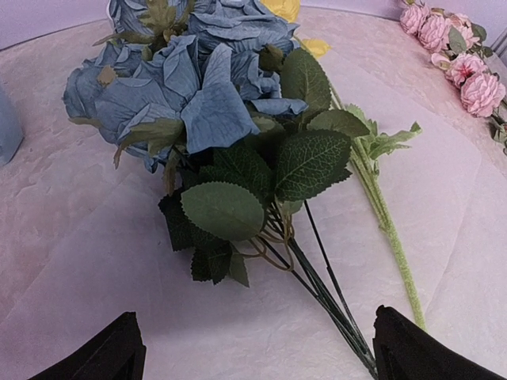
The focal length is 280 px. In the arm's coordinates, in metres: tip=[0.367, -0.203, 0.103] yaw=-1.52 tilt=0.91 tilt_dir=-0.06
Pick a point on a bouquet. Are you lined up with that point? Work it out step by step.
Bouquet: at (207, 89)
Spot straight below the gripper: (239, 323)
Offset right in the picture ~ -0.025 m
Offset up in the picture ~ 0.119 m
Picture right, in the arm's axes = (cos(yaw), sin(yaw)) = (cos(-1.52), sin(-1.52)) = (0.051, -0.999)
Picture up, in the arm's axes = (-sin(yaw), cos(yaw)) = (0.999, 0.051)
Move = offset right * picture right + offset up * picture up = -0.025 * (0.051, -0.999) + 0.119 * (0.999, 0.051) = (0.118, 0.031) m
Goal = tip + move = (0.367, -0.203) + (0.118, 0.031) = (0.485, -0.172) m
Distance to move = sqrt(0.118**2 + 0.031**2) = 0.122 m
Lined up (within 0.02 m)? 0.122 >= 0.02, so no
